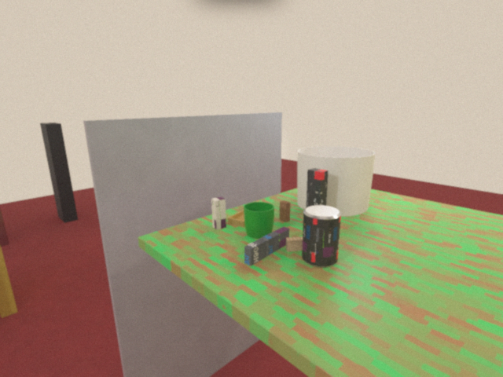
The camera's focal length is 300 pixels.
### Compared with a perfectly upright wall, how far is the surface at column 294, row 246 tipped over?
0°

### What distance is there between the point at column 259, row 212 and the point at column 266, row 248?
10.0 cm

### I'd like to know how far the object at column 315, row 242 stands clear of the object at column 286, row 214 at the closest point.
17.6 cm

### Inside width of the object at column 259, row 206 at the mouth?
7.1 cm

